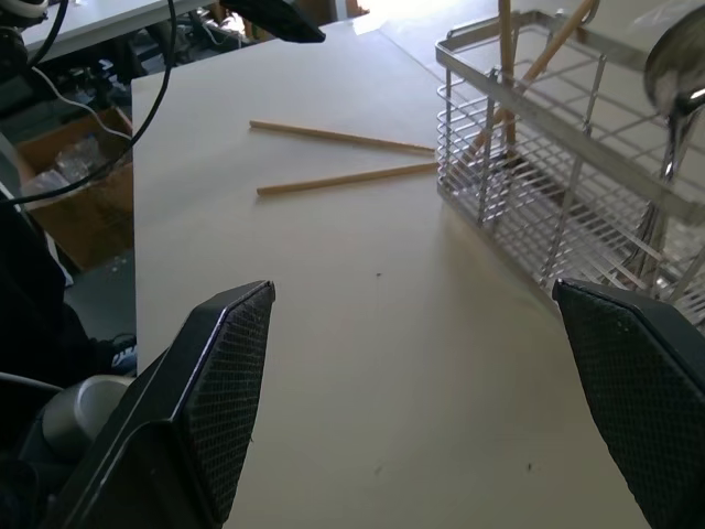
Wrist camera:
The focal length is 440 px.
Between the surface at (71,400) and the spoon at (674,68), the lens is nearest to the spoon at (674,68).
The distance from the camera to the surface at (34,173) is 50.8 in.
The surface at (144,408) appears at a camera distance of 2.3 in.
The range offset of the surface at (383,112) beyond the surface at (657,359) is 16.8 in.
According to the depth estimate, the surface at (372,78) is 21.8 in from the camera.
